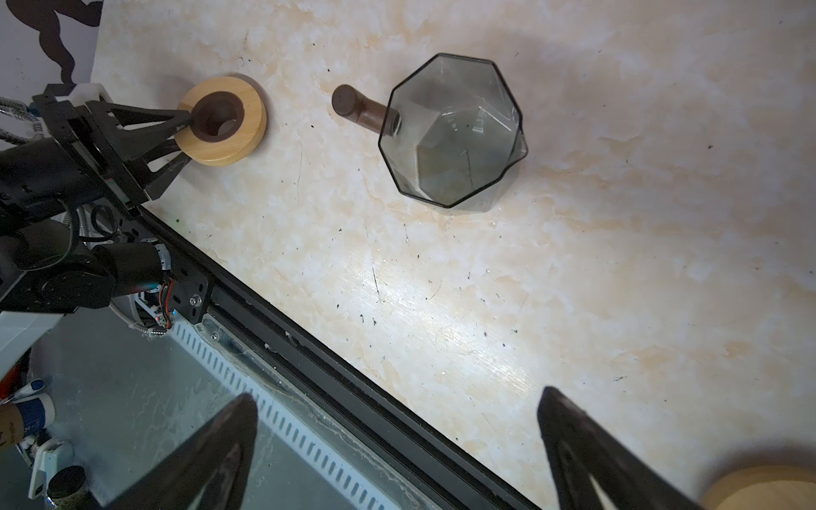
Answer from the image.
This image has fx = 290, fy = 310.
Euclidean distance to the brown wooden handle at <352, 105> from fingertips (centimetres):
16.9
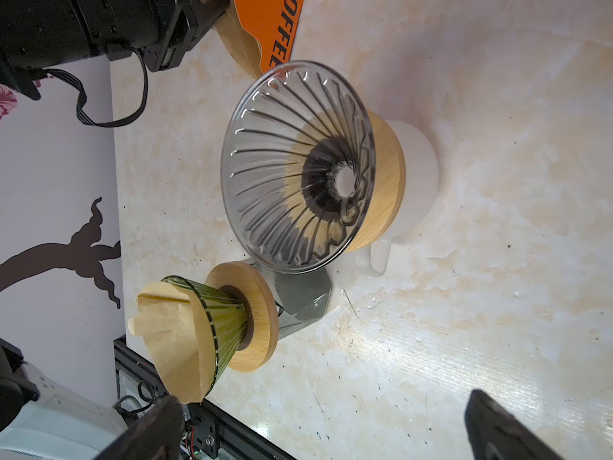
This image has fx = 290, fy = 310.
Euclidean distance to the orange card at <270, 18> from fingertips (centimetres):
34.0
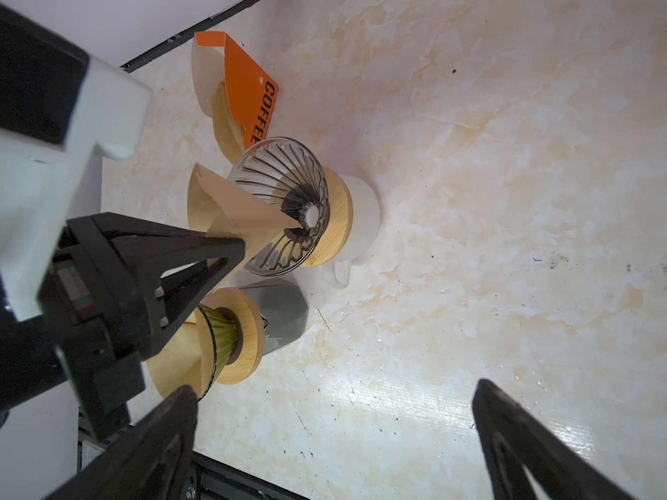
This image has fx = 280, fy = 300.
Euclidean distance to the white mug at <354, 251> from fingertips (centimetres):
25.5
